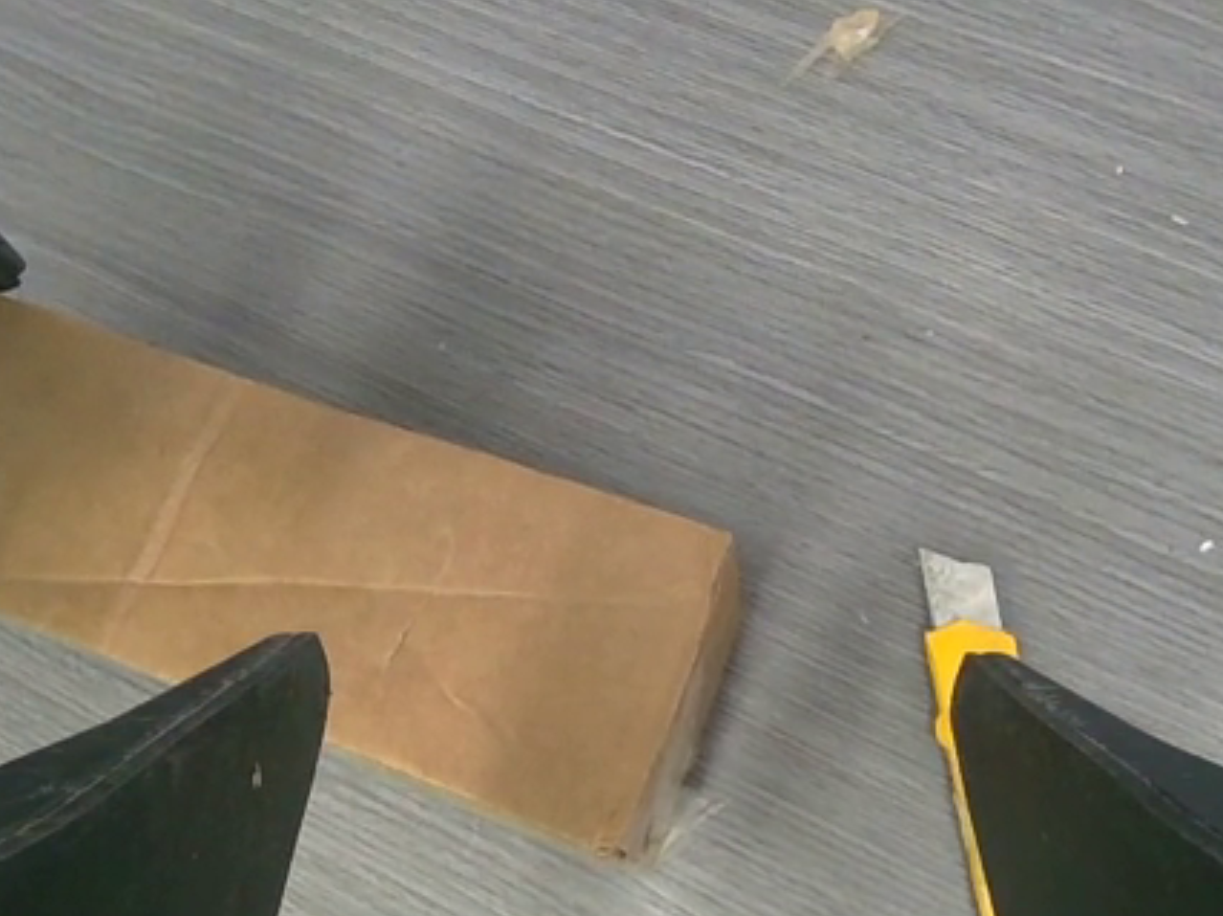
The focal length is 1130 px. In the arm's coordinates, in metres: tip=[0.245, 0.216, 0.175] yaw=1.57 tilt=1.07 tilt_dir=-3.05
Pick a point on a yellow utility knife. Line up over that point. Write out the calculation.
Yellow utility knife: at (966, 604)
Going straight down, the gripper lands at: (735, 718)
Error right in the picture: about 0.062 m
Error up in the picture: about 0.029 m
Picture right, in the arm's axes = (cos(yaw), sin(yaw)) = (cos(1.57), sin(1.57)) = (0.001, 1.000)
Picture up, in the arm's axes = (-sin(yaw), cos(yaw)) = (-1.000, 0.001)
Move = error right * picture right + error up * picture up = 0.062 * (0.001, 1.000) + 0.029 * (-1.000, 0.001) = (-0.029, 0.062) m
Target = tip + move = (0.245, 0.216) + (-0.029, 0.062) = (0.216, 0.278) m
Length of the move = sqrt((-0.029)^2 + 0.062^2) = 0.068 m
Lined up to begin with (within 0.02 m)? 0.068 >= 0.02, so no
